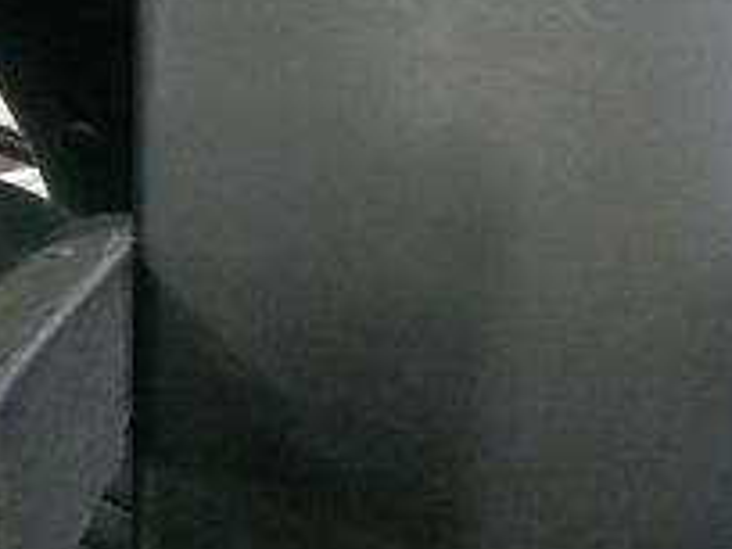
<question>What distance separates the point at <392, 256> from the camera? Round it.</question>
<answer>about 0.08 m</answer>
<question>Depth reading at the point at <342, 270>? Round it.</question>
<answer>about 0.08 m</answer>
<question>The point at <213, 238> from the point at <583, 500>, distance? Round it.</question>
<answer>about 0.05 m</answer>
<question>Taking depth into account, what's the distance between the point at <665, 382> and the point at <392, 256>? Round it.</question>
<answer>about 0.03 m</answer>
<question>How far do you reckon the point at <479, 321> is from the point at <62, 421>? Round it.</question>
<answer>about 0.04 m</answer>
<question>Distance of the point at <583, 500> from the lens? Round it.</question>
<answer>about 0.08 m</answer>
